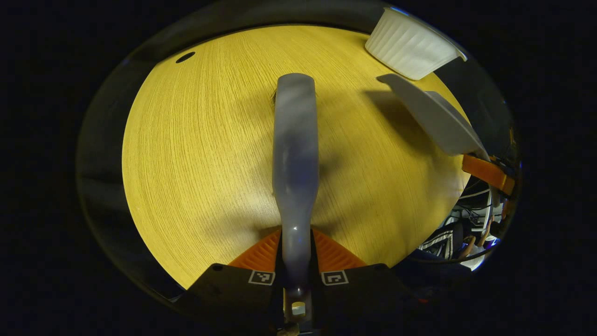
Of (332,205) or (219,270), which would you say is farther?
(332,205)

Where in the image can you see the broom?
[295,154]

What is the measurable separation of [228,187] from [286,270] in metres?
0.10

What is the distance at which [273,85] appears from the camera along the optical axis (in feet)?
0.47

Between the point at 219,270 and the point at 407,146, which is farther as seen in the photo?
the point at 407,146

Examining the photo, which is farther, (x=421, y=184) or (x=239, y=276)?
(x=421, y=184)

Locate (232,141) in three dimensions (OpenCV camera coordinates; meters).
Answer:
(-0.066, -0.033, 0.136)

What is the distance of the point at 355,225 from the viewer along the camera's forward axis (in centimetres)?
14.9

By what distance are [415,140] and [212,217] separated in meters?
0.29

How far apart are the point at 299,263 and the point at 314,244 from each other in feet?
0.08

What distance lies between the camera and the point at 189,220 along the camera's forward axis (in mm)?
127

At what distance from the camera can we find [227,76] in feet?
0.44

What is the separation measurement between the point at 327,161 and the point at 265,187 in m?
0.07

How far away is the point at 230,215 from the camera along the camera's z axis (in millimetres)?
134

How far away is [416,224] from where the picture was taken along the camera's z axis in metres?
0.16

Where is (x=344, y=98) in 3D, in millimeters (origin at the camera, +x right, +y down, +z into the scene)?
(56, -101, 155)

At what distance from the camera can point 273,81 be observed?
0.14 m

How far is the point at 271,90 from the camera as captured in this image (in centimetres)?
14.4
